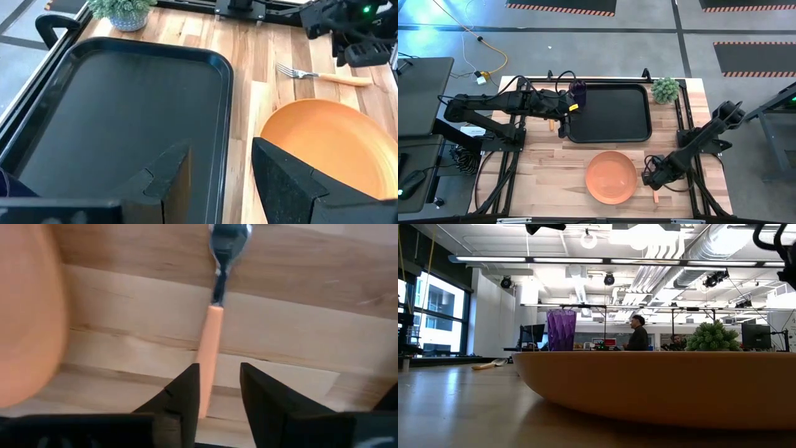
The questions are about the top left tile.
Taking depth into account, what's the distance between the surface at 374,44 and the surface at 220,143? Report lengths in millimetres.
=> 292 mm
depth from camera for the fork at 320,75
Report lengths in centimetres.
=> 53.3 cm
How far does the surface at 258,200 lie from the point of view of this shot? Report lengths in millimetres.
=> 389 mm
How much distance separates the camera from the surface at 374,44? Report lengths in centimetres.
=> 37.0 cm
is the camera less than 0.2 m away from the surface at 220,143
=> no
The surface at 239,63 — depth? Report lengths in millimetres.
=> 551 mm
